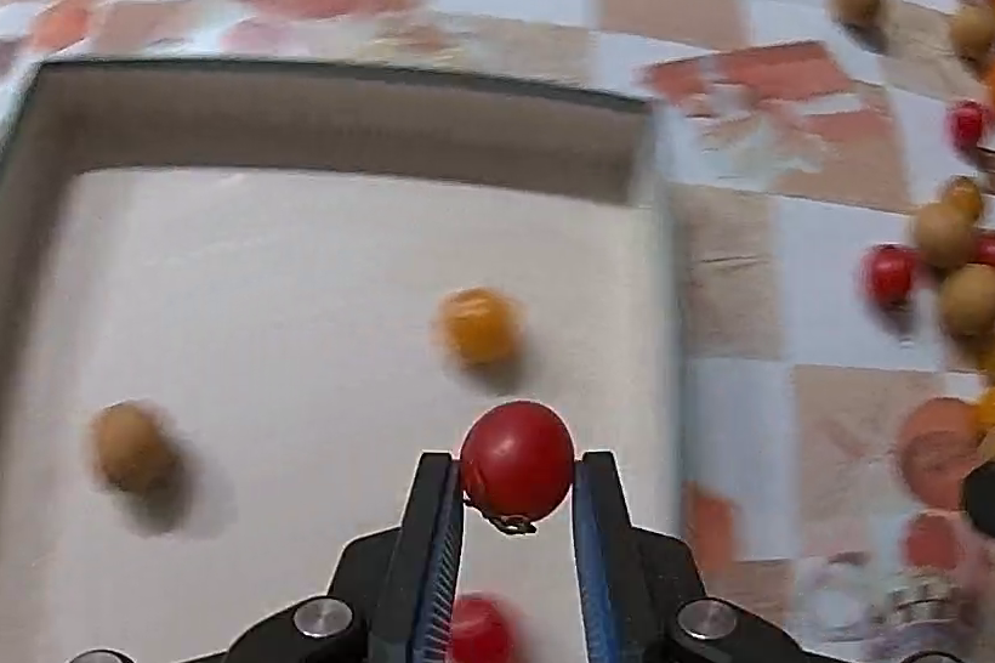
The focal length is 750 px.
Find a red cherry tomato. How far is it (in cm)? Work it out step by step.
Pixel: (518, 459)
Endpoints: (480, 513), (555, 413)
Span in pixels = sqrt((555 - 480)^2 + (513 - 413)^2) = 125 px
Actual span ≈ 2.0 cm
Distance = focal length * actual span / span in pixels = 750 * 2.0 / 125 = 12.0 cm
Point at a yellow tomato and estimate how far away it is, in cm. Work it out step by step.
Pixel: (478, 326)
Endpoints: (476, 288), (483, 366)
Span in pixels = sqrt((483 - 476)^2 + (366 - 288)^2) = 78 px
Actual span ≈ 2.2 cm
Distance = focal length * actual span / span in pixels = 750 * 2.2 / 78 = 21.2 cm
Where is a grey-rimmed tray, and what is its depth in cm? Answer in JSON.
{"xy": [318, 86], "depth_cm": 22.0}
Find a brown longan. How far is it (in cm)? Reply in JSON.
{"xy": [132, 447], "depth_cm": 17.3}
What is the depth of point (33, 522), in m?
0.178
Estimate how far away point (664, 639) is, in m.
0.077
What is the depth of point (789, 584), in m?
0.203
